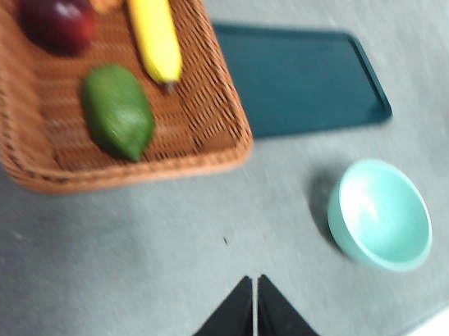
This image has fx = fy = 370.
1. Are the gripper fingertips closer than 900 mm to the dark tray at x=299, y=78? Return a boolean.
True
2. Do I correct left or right to get aligned with the dark green avocado at x=117, y=112?
Left
3. would 470 mm of forward travel leave the gripper short of the dark red-purple fruit at x=57, y=20
Return a boolean.
False
4. How far in front of the end effector tip, along its axis, is the dark green avocado at x=117, y=112?
Approximately 201 mm
